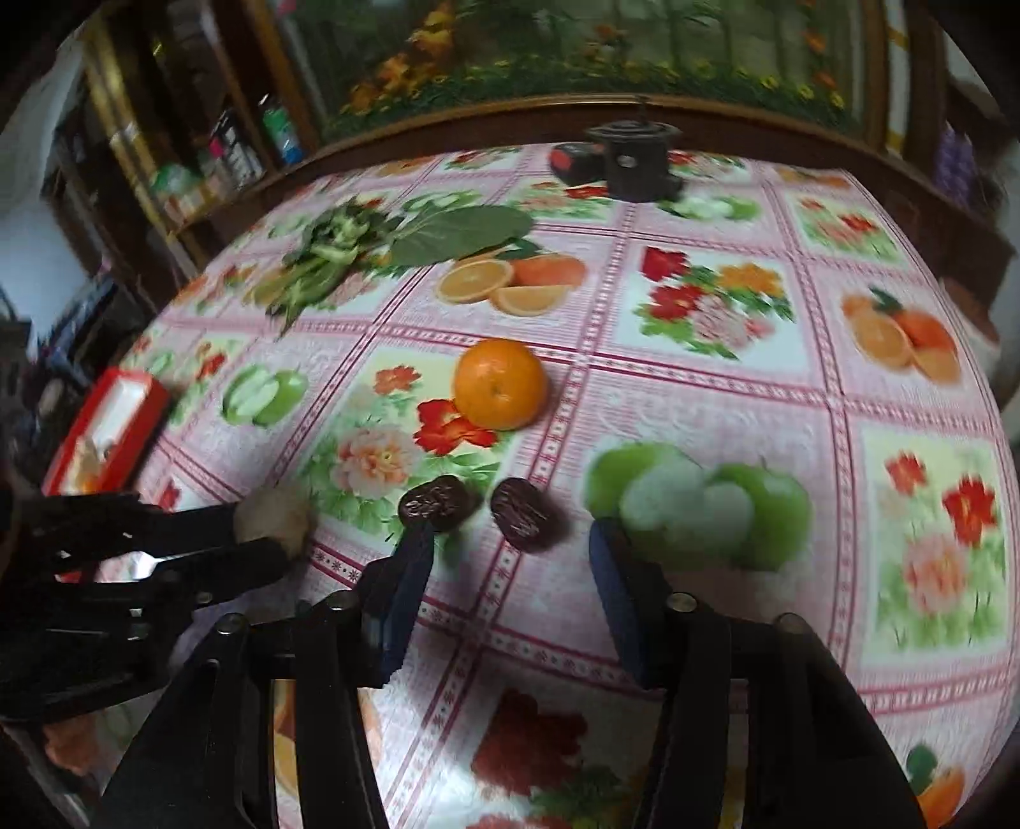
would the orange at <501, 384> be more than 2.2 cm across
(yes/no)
yes

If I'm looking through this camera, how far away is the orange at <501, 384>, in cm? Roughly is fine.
14 cm

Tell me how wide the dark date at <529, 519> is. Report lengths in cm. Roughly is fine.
2 cm

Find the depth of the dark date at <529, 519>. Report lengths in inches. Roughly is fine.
5 in

